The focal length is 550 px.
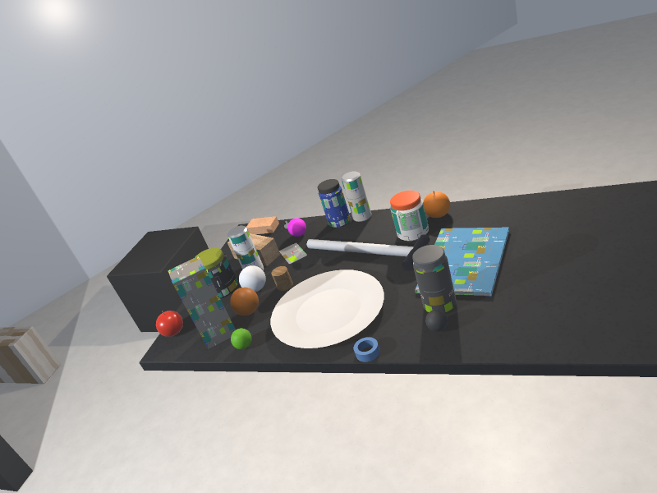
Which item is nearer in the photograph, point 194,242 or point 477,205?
point 477,205

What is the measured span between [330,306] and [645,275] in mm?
634

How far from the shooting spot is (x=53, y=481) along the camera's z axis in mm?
2193

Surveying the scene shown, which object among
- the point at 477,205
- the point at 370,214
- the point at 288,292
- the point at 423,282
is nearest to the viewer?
the point at 423,282

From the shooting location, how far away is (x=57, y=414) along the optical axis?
8.296ft

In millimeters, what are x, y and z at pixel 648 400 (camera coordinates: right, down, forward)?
(1012, 487, 1751)

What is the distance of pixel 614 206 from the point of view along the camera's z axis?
126.1 cm

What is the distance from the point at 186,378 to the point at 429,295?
5.547 ft

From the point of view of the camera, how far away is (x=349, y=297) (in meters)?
1.255

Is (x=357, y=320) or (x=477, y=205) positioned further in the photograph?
(x=477, y=205)

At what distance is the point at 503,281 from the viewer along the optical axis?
1158mm

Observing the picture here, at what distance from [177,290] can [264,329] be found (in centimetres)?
21.6

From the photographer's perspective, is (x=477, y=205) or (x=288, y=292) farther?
(x=477, y=205)

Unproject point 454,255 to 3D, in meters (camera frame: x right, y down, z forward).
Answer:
(0.288, 0.022, 1.263)

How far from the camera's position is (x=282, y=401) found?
86.55 inches

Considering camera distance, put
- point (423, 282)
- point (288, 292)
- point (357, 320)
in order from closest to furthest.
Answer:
1. point (423, 282)
2. point (357, 320)
3. point (288, 292)

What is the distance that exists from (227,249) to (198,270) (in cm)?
45.5

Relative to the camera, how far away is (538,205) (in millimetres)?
1354

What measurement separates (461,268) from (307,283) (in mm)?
365

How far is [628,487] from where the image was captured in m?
1.548

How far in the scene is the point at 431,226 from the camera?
1.411 m

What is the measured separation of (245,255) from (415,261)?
50.4 cm

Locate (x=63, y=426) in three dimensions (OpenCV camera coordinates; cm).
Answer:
(-117.3, 79.5, 245.1)
